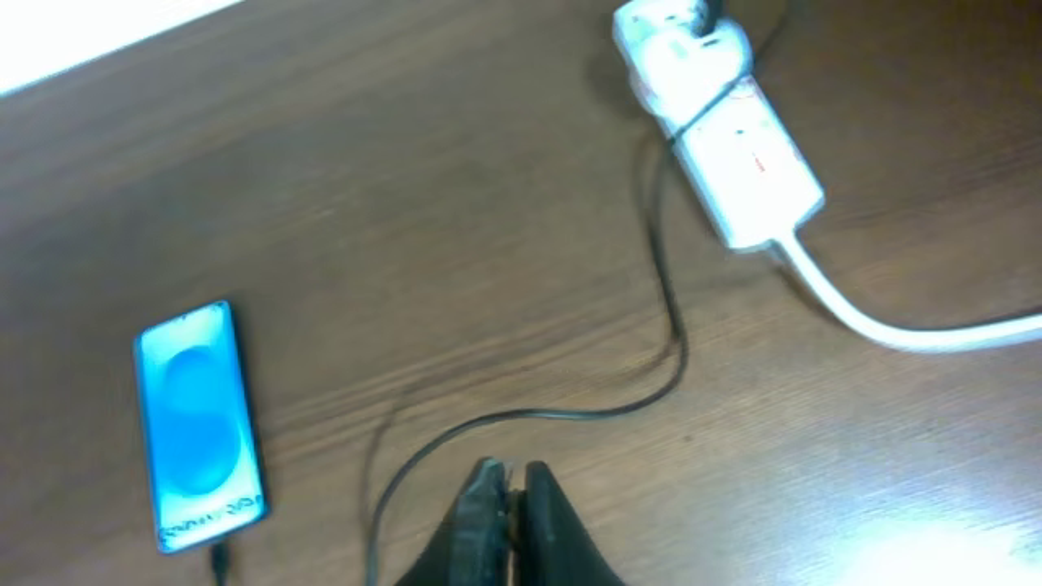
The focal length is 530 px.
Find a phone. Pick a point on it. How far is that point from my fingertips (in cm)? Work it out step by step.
Where the fingertips would meet: at (515, 485), depth ~ 9.5 cm
Phone: at (201, 448), depth ~ 35.7 cm
Forward = object depth - fingertip depth = 35.7 - 9.5 = 26.2 cm
Right of the fingertips ~ -21.5 cm
Down from the fingertips ~ 7.2 cm
Distance = sqrt(forward**2 + right**2 + down**2) = sqrt(26.2**2 + (-21.5)**2 + 7.2**2) = 34.6 cm
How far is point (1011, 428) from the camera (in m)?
0.311
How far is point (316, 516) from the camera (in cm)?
34.2
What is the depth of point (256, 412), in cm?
36.8
